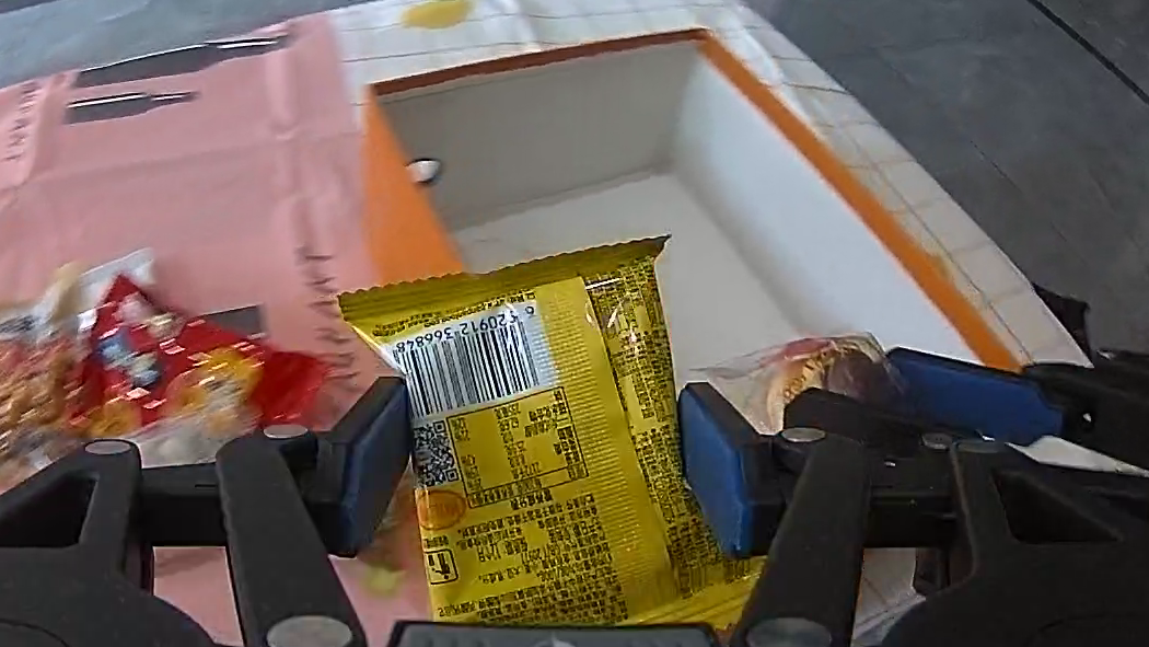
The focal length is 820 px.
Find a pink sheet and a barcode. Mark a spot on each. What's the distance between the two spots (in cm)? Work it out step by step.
Pink sheet: pixel (242, 183), depth ≈ 48.8 cm
Barcode: pixel (479, 361), depth ≈ 14.2 cm
Offset across the image ≈ 18.7 cm
Depth offset = 48.8 - 14.2 = 34.6 cm
Total distance = sqrt(offset across the image^2 + depth offset^2) = sqrt(18.7^2 + 34.6^2) = 39.3 cm
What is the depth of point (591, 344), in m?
0.145
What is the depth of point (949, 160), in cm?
132.5
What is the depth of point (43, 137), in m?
0.487
